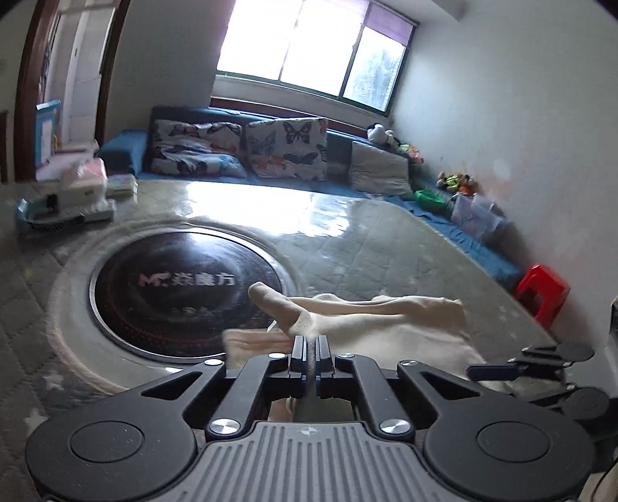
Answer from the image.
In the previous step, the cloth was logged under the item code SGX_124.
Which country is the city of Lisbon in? Portugal
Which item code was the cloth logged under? The cloth was logged under the item code SGX_124.
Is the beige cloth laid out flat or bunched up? Bunched up
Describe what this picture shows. A black gripper holds a piece of beige cloth over a table with a dark round panel, with a blue sofa and cushions under a window behind it.
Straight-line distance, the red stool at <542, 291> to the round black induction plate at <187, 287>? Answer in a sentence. Measured point to point, the red stool at <542, 291> and the round black induction plate at <187, 287> are 1.95 meters apart.
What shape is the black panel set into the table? Round
